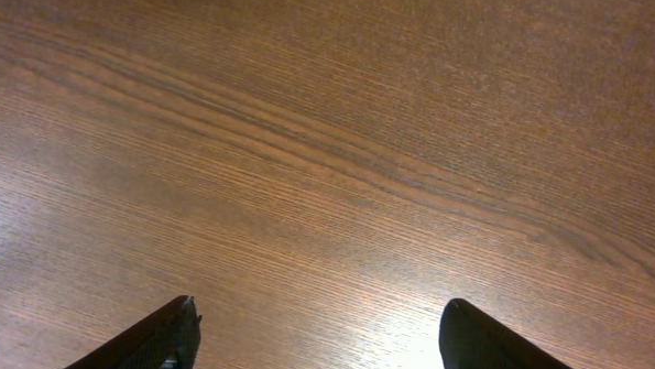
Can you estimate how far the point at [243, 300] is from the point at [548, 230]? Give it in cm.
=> 22.7
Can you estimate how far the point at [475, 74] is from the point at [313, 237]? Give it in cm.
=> 15.9
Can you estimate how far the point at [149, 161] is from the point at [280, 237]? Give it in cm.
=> 10.7
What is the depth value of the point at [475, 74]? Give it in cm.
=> 24.7
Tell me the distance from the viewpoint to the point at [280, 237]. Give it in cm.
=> 25.6
